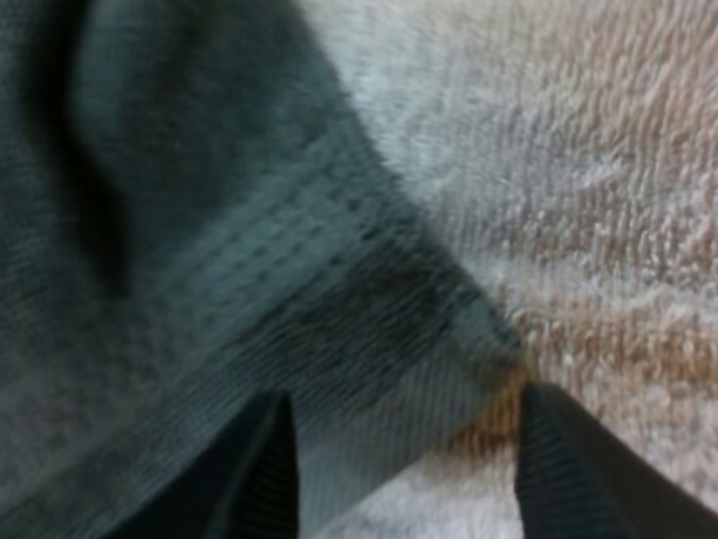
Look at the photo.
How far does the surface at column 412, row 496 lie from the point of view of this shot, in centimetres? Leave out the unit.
16.2
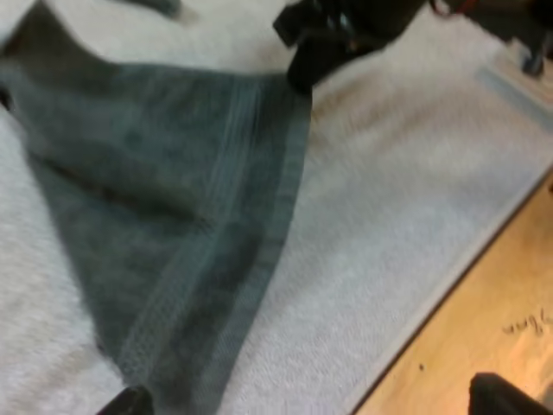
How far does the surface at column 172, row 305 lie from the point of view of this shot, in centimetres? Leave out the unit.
35.0
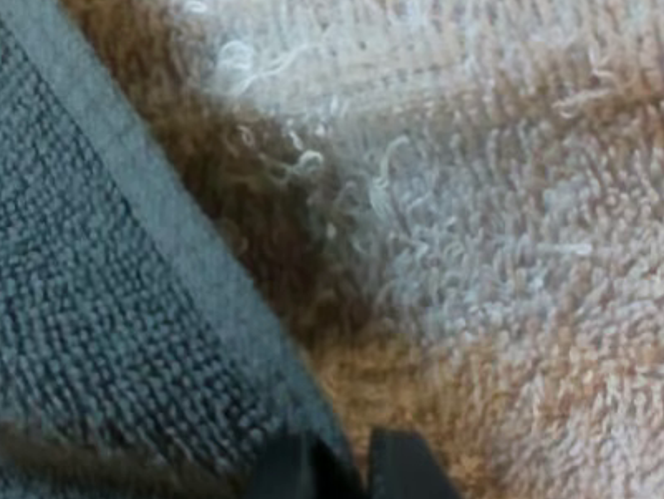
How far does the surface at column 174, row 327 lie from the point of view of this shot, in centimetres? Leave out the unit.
12.8
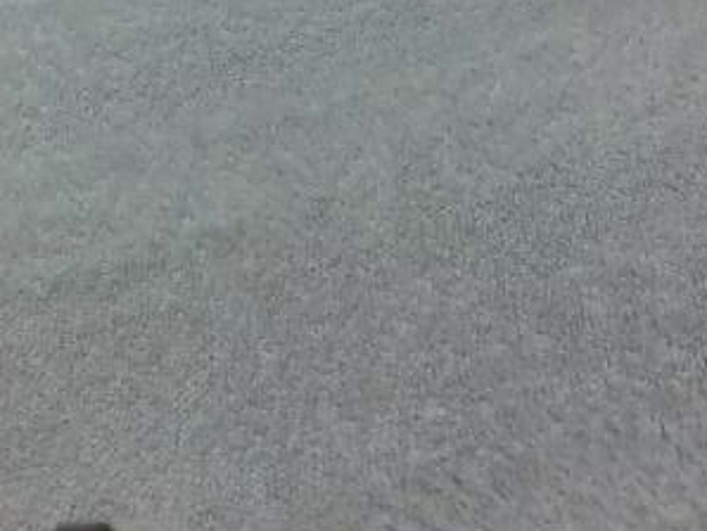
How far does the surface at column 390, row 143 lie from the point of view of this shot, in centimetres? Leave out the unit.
34.4
